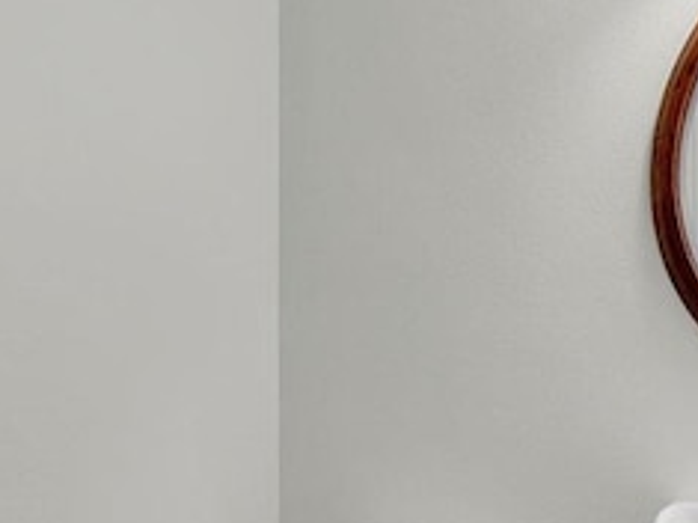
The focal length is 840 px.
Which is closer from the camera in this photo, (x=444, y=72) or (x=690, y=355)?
(x=690, y=355)

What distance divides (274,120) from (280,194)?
0.18m

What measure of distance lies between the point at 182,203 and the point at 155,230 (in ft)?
0.34

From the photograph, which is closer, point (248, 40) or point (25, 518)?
point (25, 518)

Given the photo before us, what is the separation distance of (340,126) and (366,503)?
88 cm

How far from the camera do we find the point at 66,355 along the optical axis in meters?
1.56

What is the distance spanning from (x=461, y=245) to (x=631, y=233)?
0.34m

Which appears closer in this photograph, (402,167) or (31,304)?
(31,304)

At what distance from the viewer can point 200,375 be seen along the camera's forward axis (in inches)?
72.8

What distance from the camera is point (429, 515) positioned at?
1821 mm

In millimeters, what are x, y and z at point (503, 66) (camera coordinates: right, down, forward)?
(309, -388, 1836)

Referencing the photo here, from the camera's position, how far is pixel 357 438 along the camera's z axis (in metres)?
1.93

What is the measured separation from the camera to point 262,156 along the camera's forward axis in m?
2.10

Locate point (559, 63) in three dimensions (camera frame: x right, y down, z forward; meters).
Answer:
(0.41, -0.38, 1.77)

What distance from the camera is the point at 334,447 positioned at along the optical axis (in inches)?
77.4

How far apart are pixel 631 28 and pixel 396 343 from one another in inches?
30.4

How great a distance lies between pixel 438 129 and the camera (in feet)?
6.25

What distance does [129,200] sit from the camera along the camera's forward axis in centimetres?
172

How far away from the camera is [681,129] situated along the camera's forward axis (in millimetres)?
1621

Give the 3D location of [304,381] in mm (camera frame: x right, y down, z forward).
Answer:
(-113, 298, 2031)

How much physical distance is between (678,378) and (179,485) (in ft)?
3.34
